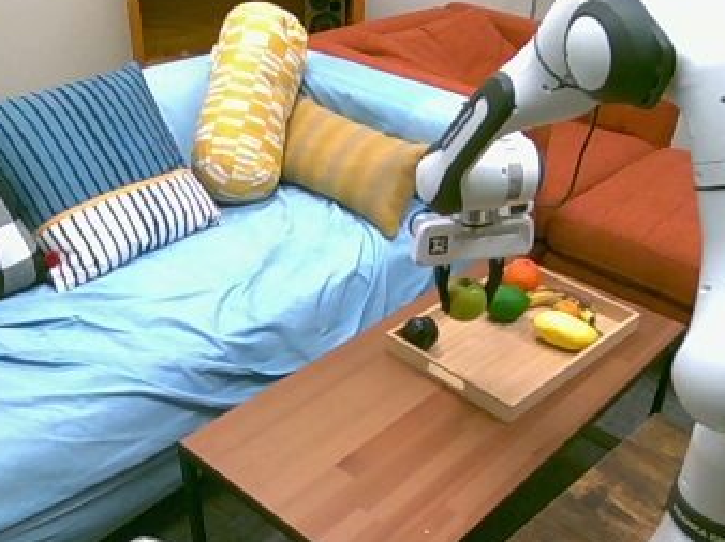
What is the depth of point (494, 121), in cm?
103.0
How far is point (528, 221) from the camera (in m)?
1.341
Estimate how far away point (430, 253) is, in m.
1.337
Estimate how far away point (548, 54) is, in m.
0.963
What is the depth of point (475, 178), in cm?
115.0
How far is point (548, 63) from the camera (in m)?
0.964
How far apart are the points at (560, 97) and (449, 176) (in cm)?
19.6
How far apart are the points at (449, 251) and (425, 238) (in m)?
0.048
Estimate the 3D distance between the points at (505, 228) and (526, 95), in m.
0.368
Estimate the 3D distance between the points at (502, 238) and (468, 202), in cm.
20.7
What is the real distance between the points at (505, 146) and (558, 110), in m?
0.180
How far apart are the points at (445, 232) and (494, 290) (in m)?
0.152
